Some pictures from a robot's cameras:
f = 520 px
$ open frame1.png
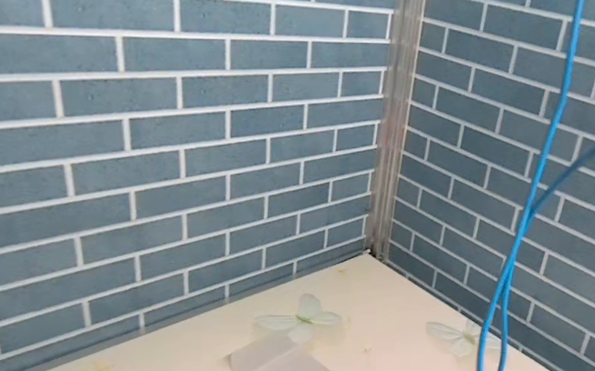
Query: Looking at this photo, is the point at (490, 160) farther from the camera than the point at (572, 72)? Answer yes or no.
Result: Yes.
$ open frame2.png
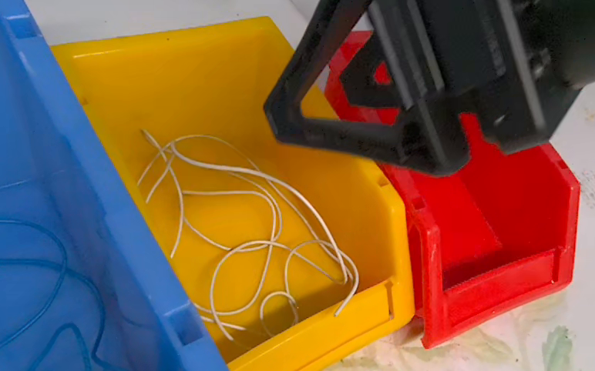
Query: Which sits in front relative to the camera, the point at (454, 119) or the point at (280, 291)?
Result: The point at (454, 119), it seems.
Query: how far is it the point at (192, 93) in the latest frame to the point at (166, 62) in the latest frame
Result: Best guess: 25 mm.
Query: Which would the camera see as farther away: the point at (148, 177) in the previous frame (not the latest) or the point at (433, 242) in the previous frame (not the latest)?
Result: The point at (433, 242) in the previous frame (not the latest), by depth.
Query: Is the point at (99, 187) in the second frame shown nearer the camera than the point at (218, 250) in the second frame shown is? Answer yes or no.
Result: Yes.
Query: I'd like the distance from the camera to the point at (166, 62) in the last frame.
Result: Estimated at 294 mm.
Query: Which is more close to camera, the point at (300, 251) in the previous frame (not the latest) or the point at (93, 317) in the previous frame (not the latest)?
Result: The nearer one is the point at (93, 317) in the previous frame (not the latest).
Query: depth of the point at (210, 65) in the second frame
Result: Estimated at 307 mm.
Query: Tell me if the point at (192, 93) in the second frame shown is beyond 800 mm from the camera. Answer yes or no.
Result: No.
